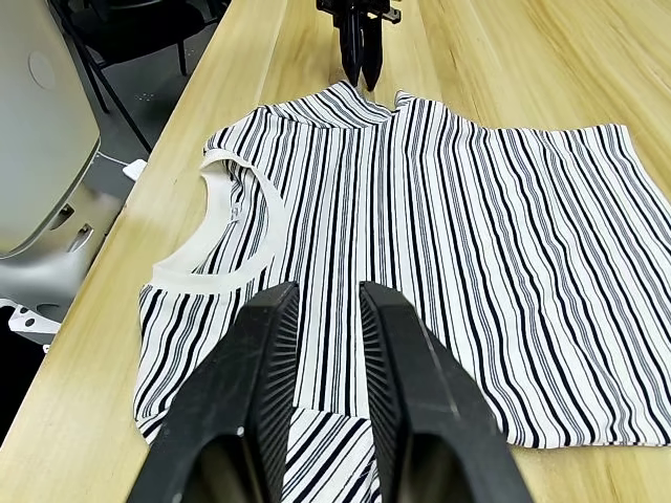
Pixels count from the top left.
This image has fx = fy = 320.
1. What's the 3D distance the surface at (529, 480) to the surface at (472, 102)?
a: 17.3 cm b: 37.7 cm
b
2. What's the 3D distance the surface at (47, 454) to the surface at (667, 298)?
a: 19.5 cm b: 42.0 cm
b
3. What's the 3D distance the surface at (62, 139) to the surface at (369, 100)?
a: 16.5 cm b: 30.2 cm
b
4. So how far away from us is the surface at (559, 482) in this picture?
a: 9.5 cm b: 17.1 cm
b
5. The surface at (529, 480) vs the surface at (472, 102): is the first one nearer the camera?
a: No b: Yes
b
